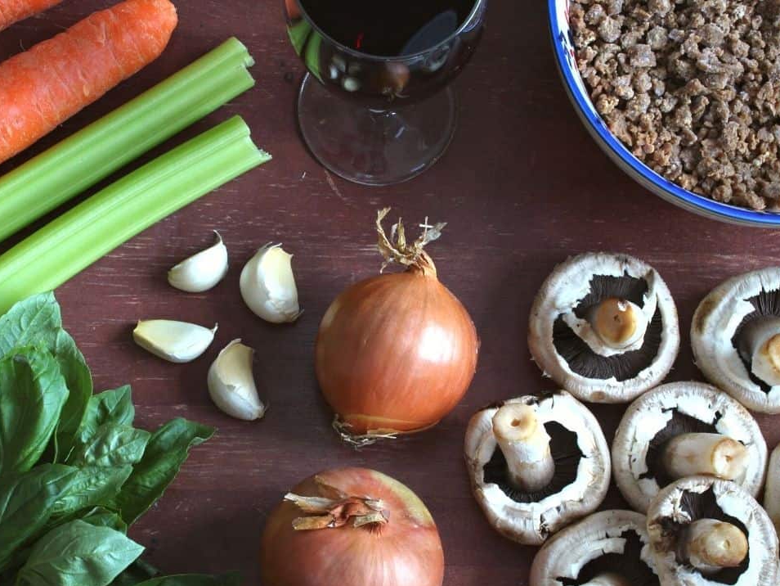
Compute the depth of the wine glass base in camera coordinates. 68.3 cm
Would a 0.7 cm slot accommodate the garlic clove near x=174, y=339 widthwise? no
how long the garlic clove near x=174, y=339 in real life 3.5 cm
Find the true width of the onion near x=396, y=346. 6.6 cm
